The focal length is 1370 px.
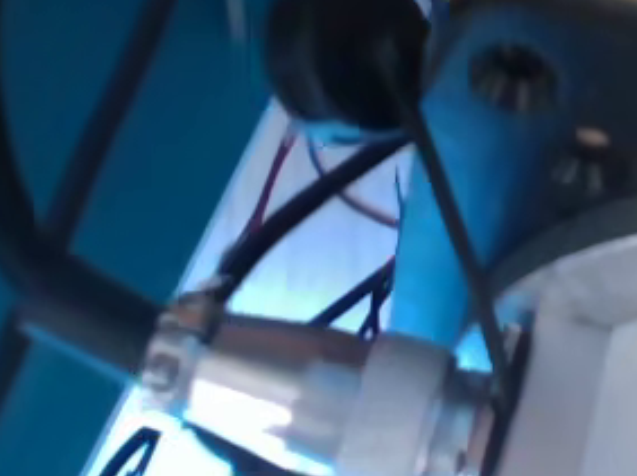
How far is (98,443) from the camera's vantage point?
84.1 cm

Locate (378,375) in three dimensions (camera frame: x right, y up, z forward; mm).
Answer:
(8, -19, 186)

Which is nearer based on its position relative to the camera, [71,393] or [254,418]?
[254,418]

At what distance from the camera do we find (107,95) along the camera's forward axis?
0.933 ft

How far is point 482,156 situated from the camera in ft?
0.618

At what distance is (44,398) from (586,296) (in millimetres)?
720

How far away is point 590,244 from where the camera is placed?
0.599 feet

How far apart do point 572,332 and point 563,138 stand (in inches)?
1.23

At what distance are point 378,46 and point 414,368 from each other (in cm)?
4.4

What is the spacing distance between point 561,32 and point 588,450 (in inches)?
2.59

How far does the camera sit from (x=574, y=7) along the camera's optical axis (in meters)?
0.164

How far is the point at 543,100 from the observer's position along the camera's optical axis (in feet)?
0.578

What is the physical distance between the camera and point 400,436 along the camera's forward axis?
184 millimetres

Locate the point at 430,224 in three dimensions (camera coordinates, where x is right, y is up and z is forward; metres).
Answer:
(0.016, 0.002, 0.203)

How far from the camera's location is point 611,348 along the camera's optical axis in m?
0.192

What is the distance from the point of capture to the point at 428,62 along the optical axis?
0.583 ft

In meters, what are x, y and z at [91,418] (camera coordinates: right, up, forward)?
(-0.135, -0.108, 0.849)

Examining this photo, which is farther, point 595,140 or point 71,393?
point 71,393

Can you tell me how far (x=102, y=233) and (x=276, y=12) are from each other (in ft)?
2.793
